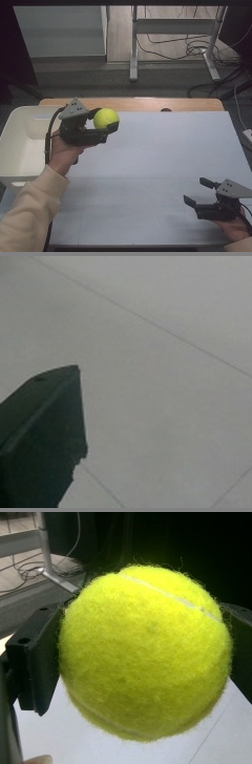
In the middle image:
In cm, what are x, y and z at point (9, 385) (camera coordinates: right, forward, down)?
(-6.3, 23.3, 0.2)

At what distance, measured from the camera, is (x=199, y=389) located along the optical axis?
201mm

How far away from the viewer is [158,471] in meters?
0.170

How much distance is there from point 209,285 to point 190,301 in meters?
0.025

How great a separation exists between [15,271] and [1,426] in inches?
11.50

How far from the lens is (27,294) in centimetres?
30.8

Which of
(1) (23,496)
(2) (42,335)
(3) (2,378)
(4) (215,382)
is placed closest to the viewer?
(1) (23,496)

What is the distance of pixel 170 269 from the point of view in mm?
301

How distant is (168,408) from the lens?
0.195 m

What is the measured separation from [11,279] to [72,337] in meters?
0.107

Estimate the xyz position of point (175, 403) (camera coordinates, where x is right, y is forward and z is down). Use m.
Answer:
(0.026, 0.197, 0.011)

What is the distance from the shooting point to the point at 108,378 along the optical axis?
221 mm

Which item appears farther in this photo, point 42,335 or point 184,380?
point 42,335

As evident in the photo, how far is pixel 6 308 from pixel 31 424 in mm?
238

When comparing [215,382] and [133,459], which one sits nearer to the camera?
[133,459]

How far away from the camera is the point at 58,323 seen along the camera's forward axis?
0.272 meters

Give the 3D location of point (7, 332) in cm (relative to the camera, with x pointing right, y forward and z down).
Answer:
(-7.6, 27.4, -3.3)

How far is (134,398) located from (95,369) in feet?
0.115

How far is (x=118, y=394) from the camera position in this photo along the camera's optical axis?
21.0 centimetres

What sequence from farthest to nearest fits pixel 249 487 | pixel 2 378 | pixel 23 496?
pixel 2 378, pixel 249 487, pixel 23 496

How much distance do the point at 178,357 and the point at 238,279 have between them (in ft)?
0.305

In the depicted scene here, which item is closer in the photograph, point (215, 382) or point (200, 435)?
point (200, 435)

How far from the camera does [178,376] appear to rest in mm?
211
